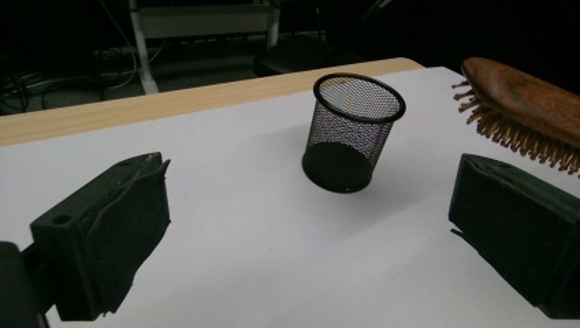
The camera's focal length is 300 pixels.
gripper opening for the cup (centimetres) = 7.5
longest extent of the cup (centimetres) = 12.6
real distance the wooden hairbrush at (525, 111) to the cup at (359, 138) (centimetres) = 12.4
